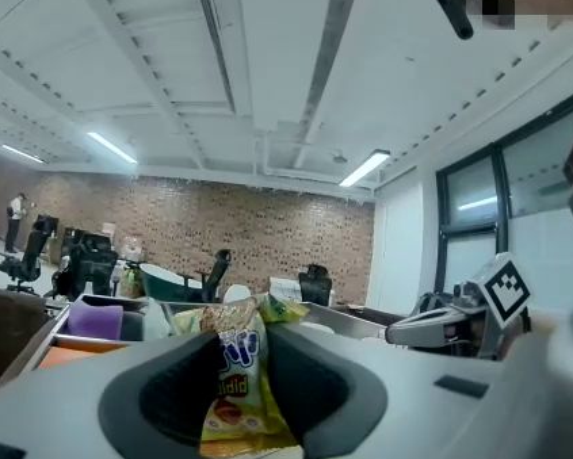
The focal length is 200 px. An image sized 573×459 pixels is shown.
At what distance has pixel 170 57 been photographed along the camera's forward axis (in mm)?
1324

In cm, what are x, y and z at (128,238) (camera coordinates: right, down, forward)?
(-275.4, 18.1, 290.3)

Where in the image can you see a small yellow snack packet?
(236,387)

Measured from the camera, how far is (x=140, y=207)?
3.23 metres

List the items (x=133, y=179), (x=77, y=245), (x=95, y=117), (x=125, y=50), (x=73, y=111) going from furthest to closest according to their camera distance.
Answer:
1. (x=133, y=179)
2. (x=95, y=117)
3. (x=73, y=111)
4. (x=77, y=245)
5. (x=125, y=50)

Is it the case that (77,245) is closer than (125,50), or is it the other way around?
(125,50)

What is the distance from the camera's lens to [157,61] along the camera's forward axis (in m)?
1.34

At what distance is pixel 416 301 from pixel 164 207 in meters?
4.22

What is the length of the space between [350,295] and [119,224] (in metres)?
4.56

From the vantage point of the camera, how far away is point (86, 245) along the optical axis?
1342 millimetres

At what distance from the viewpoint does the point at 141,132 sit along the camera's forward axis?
8.186ft

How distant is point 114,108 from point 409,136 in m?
3.90

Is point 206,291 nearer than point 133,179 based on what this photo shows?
Yes

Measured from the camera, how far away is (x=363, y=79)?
1.66 m

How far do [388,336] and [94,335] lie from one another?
0.46 metres

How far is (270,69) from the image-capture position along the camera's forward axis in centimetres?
127.6

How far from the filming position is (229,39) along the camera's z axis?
1113 millimetres

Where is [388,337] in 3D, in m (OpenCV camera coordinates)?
(0.140, 0.141, 0.253)
